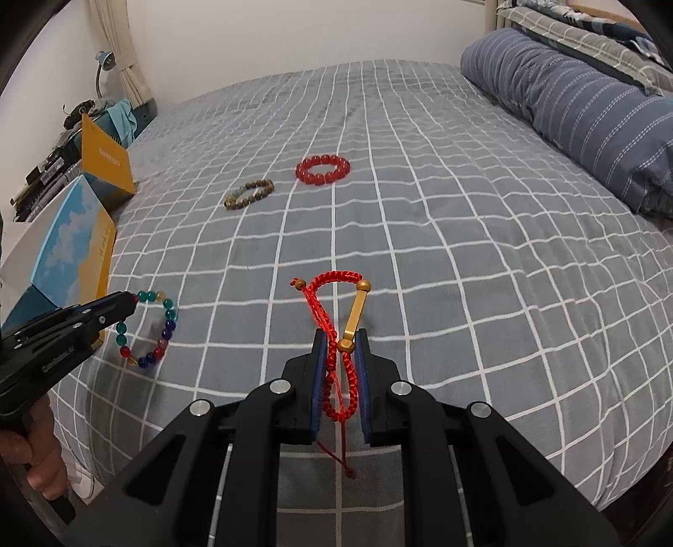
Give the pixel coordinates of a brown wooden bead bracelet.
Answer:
(249, 192)

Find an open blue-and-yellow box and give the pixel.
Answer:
[76,248]

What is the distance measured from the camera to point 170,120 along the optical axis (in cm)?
80.2

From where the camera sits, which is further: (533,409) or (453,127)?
(453,127)

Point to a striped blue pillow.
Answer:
(576,101)

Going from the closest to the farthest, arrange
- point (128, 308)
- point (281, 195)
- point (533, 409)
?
point (533, 409), point (128, 308), point (281, 195)

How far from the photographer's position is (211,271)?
8.65 inches

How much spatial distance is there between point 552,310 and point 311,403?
0.659ft

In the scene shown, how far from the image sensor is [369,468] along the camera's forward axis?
0.371ft

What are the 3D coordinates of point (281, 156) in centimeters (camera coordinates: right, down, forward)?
(-10.0, -18.9, 37.8)

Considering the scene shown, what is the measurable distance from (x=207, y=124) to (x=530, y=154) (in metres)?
0.906

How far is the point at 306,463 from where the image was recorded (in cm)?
11.6

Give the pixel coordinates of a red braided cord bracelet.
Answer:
(332, 295)

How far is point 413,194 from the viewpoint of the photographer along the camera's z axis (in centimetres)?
26.4

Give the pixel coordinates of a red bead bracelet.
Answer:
(323, 169)

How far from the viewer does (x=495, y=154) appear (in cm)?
32.9

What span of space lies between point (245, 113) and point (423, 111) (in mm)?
535

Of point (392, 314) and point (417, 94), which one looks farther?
point (417, 94)

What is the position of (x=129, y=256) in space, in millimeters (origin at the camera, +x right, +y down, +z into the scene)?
(-281, -22, 254)

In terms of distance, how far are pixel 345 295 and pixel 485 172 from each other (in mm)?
256

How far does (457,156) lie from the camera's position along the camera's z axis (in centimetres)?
32.4

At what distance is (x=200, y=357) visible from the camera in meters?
0.167
